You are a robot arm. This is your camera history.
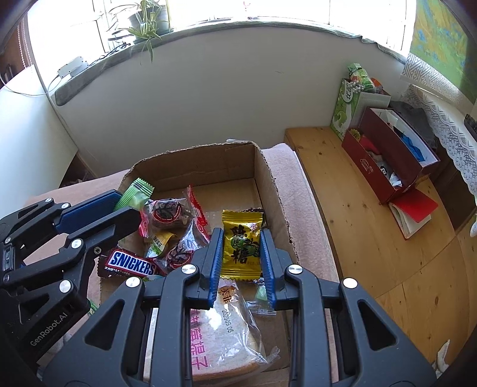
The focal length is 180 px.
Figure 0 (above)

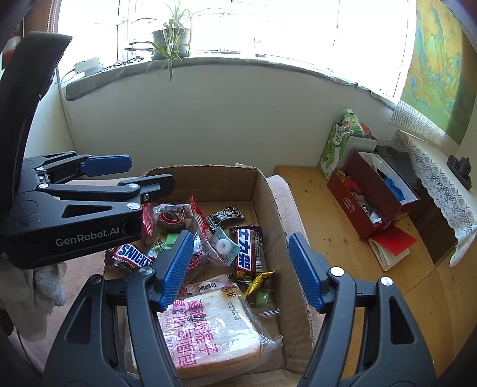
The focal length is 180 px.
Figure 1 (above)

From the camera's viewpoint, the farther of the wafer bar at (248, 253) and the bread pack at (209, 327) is the wafer bar.
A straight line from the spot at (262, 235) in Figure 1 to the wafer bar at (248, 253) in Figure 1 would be 39 mm long.
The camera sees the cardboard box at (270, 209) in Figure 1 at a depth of 214 mm.
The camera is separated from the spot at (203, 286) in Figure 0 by 71 mm.
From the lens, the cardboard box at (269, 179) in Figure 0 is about 180 mm away.
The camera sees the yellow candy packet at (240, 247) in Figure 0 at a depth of 112 mm.
